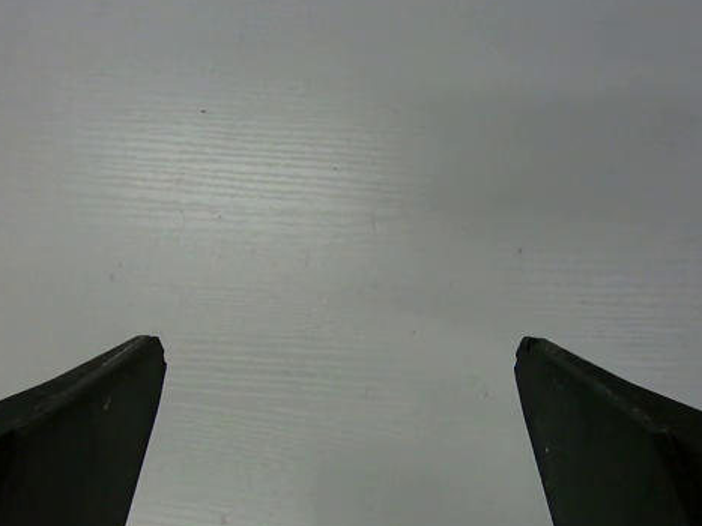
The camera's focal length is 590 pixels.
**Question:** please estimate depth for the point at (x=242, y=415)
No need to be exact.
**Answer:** 29 cm.

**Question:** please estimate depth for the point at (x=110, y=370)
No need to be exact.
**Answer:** 12 cm.

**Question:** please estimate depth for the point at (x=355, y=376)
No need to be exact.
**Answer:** 28 cm.

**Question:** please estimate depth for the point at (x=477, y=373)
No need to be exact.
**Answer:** 28 cm.

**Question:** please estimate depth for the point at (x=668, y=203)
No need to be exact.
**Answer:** 27 cm.

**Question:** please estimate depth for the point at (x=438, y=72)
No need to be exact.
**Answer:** 29 cm.

